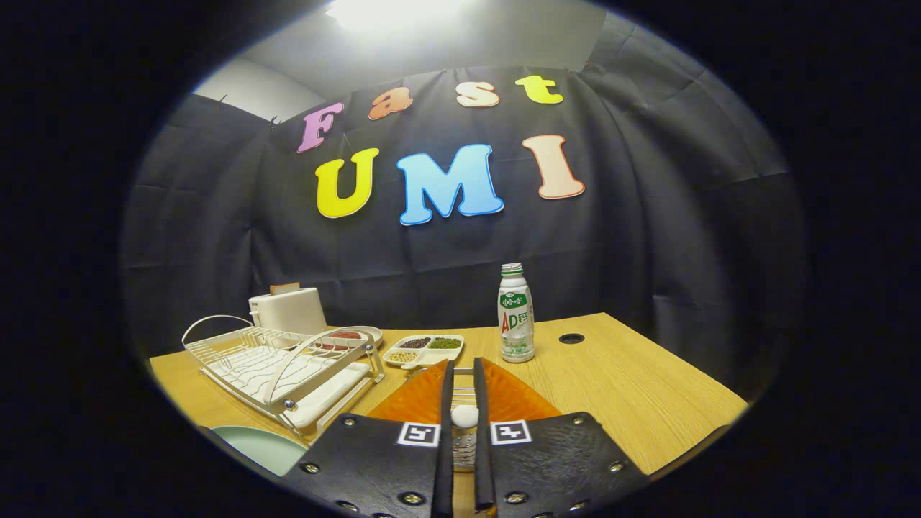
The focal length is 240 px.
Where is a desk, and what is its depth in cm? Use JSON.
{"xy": [633, 388], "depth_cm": 21.2}
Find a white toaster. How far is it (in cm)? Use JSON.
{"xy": [288, 309], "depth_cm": 46.5}
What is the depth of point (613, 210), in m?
0.656
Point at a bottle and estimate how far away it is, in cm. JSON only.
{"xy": [515, 313], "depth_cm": 36.8}
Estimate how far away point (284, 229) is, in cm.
76.0
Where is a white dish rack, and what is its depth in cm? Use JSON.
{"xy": [280, 367], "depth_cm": 31.2}
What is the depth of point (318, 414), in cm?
19.3
